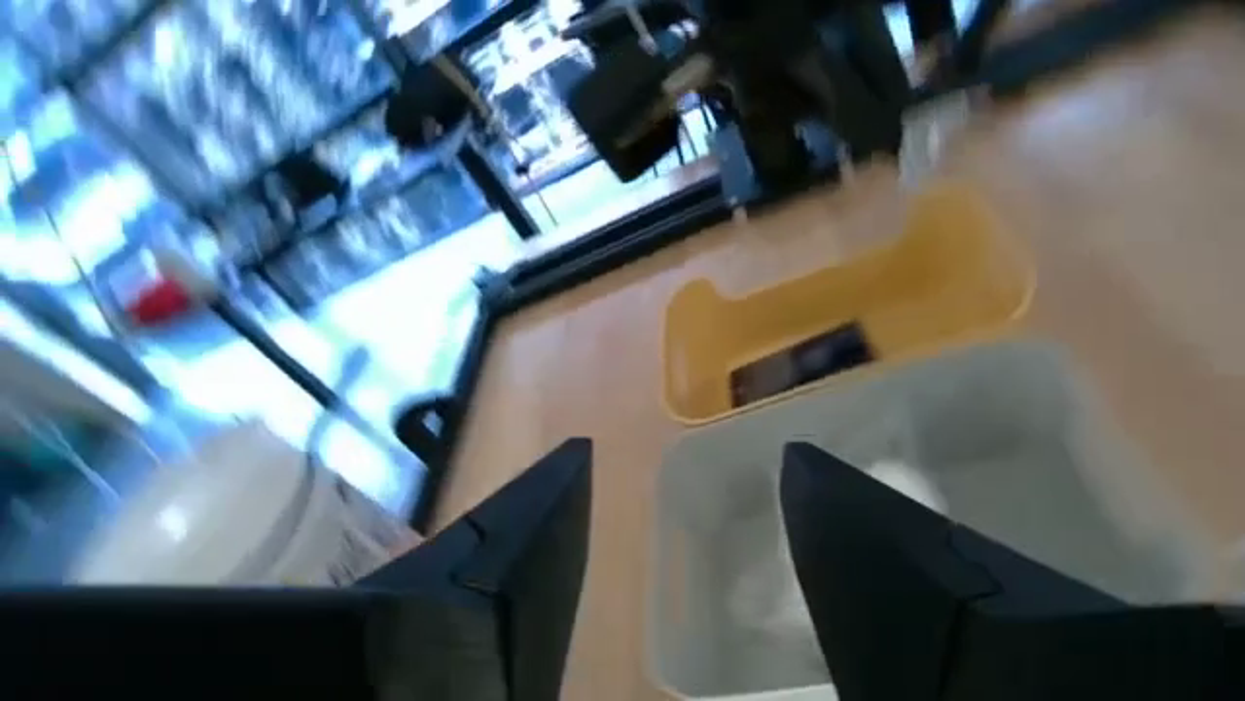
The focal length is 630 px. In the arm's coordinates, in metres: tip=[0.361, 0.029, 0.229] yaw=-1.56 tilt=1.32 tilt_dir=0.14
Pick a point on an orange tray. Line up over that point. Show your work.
Orange tray: at (854, 320)
Spot straight below the gripper: below the picture
Offset right in the picture ≈ 0.060 m
Offset up in the picture ≈ 0.300 m
Picture right, in the arm's axes = (cos(yaw), sin(yaw)) = (cos(-1.56), sin(-1.56)) = (0.011, -1.000)
Picture up, in the arm's axes = (-sin(yaw), cos(yaw)) = (1.000, 0.011)
Move = offset right × picture right + offset up × picture up = 0.060 × (0.011, -1.000) + 0.300 × (1.000, 0.011) = (0.301, -0.057) m
Goal = tip + move = (0.361, 0.029) + (0.301, -0.057) = (0.662, -0.028) m
Distance to move = √(0.301² + (-0.057)²) = 0.306 m
Lined up before the move (within 0.02 m)? 0.306 ≥ 0.02, so no
